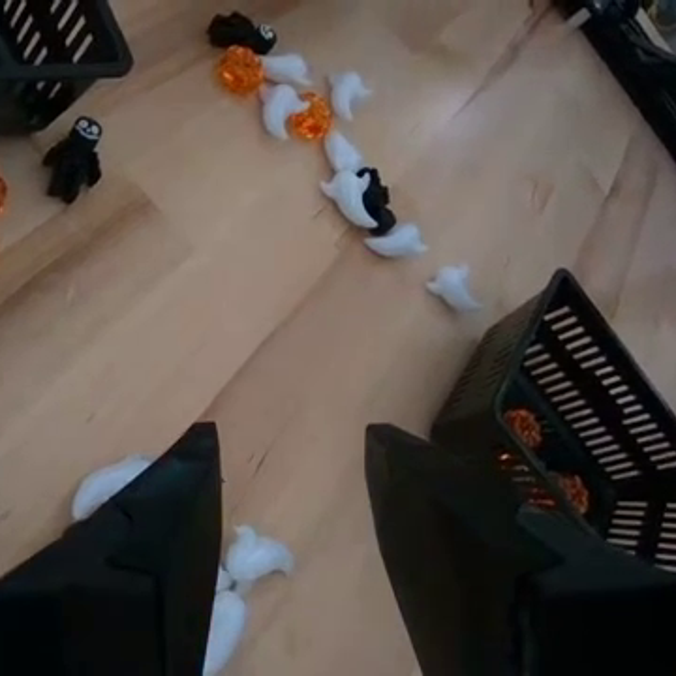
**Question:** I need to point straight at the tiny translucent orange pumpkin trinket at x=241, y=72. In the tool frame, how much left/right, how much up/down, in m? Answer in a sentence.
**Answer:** To line the gripper up with the tiny translucent orange pumpkin trinket at x=241, y=72 in its own frame, it should move 0.015 m to the left and 0.079 m up.

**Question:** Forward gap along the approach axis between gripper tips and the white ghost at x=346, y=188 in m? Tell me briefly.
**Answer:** Roughly 0.217 m ahead of the tips.

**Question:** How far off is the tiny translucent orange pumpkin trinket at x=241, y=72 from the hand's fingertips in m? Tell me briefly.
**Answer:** About 0.239 m.

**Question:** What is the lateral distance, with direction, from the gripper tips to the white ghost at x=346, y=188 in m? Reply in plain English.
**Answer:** Roughly 0.038 m to the right for the white ghost at x=346, y=188.

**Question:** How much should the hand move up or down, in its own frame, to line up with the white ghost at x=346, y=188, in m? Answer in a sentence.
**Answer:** The up/down move of the end effector in its own frame that lines it up with the white ghost at x=346, y=188 is 0.024 m up.

